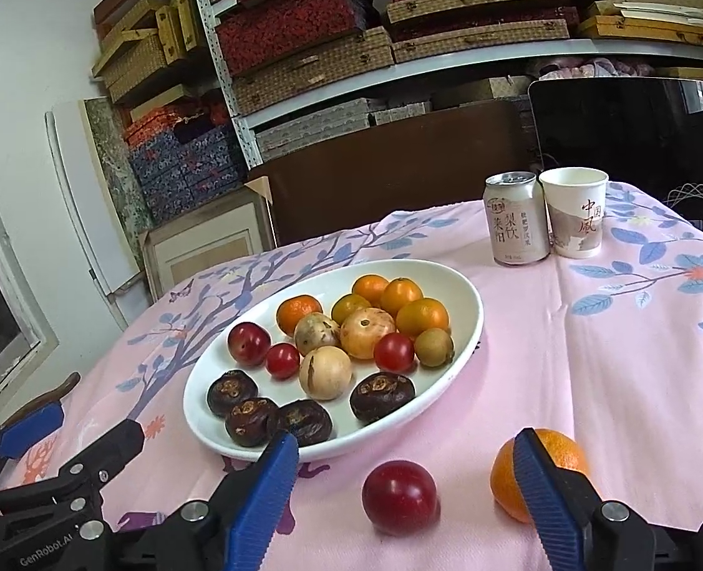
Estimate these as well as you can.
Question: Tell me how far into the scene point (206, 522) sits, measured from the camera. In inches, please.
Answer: 2.7 in.

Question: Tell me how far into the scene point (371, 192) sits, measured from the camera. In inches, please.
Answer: 46.7 in.

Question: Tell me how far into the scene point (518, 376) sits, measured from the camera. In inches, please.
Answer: 9.5 in.

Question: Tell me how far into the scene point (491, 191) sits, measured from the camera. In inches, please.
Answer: 14.4 in.

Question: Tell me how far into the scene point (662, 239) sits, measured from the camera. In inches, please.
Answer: 12.0 in.

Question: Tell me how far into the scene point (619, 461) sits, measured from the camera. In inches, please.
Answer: 5.8 in.

